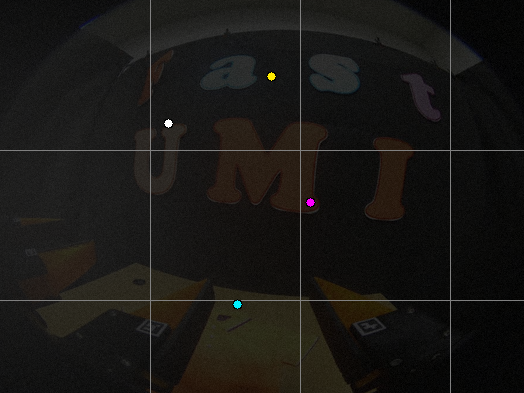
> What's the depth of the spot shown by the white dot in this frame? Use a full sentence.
Seen from the camera, the spot shown by the white dot lies at a depth of 59 cm.
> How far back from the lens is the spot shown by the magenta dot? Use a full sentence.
The spot shown by the magenta dot has a depth from the camera of 53 cm.
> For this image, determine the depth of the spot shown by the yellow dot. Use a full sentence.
The scene depth at the spot shown by the yellow dot is 52 cm.
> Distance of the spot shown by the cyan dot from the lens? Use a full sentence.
Relative to the camera, the spot shown by the cyan dot sits at a depth of 51 cm.
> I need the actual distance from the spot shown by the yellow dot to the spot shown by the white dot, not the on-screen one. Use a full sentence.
The real-world distance between the spot shown by the yellow dot and the spot shown by the white dot is approximately 41 cm.
